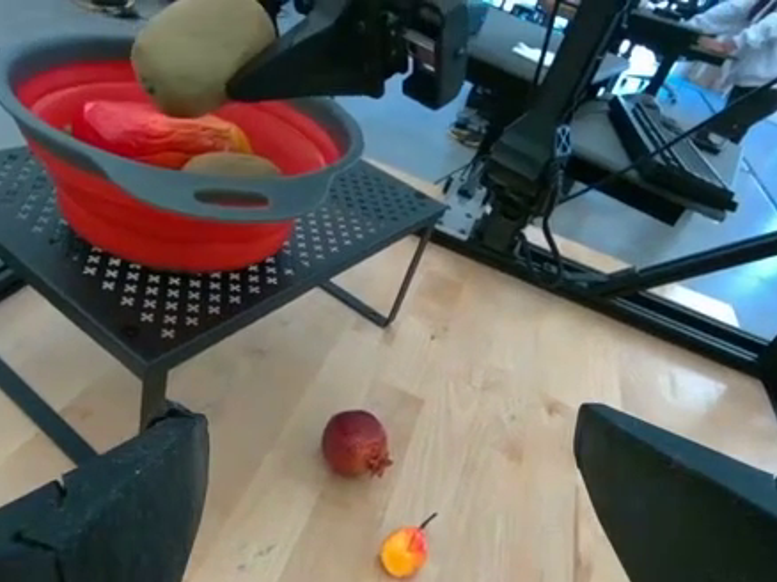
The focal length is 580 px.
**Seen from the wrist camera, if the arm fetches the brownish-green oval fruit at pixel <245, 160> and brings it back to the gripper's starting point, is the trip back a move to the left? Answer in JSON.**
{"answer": "no"}

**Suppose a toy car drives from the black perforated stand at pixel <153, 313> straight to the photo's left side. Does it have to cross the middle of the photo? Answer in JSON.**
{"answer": "no"}

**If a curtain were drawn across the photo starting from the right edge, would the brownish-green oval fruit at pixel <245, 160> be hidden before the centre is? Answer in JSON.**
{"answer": "no"}

